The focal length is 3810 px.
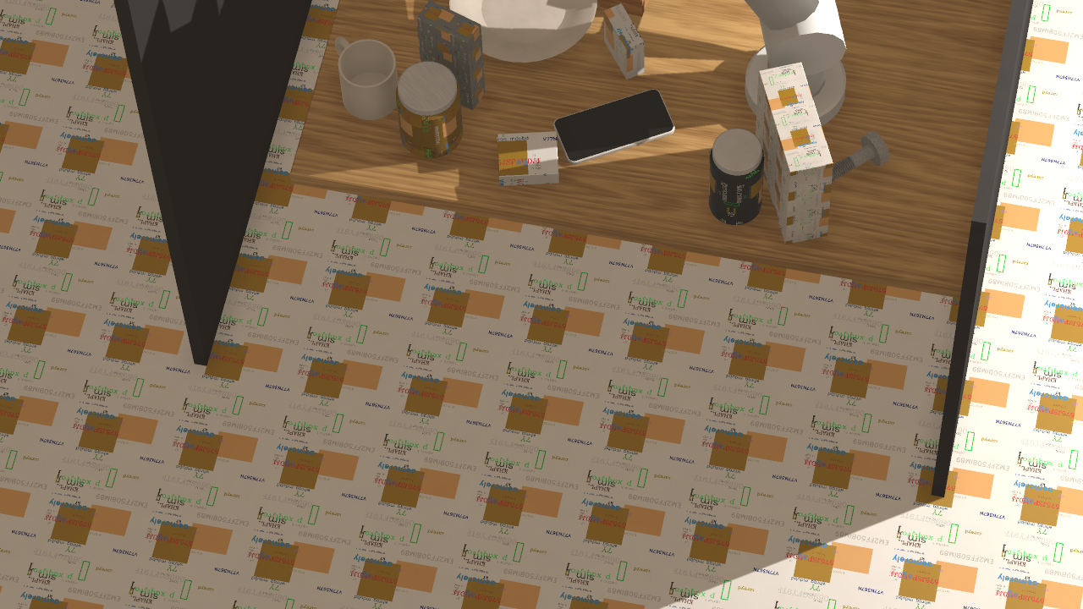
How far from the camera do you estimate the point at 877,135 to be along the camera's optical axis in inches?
206.69

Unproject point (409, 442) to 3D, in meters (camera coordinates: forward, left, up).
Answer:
(5.786, 0.200, -0.210)

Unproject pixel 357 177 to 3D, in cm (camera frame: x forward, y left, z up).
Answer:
(529.4, 25.6, 17.7)

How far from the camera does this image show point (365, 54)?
17.491 ft

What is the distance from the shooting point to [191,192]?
554.3cm

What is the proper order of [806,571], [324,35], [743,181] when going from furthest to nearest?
[324,35]
[806,571]
[743,181]

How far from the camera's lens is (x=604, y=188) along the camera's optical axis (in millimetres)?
5275

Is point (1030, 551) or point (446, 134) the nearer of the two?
point (446, 134)

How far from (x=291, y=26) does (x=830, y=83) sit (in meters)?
1.100

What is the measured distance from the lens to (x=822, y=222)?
17.036 ft

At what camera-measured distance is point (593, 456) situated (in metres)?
5.767

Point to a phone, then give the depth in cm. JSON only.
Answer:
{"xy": [613, 126], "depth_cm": 531.4}

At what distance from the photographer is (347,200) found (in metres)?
5.996

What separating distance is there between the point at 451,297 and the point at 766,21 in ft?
3.194

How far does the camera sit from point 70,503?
575.0cm

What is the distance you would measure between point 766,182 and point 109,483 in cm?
117.1

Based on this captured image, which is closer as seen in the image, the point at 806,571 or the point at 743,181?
the point at 743,181

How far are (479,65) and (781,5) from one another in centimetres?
45.8
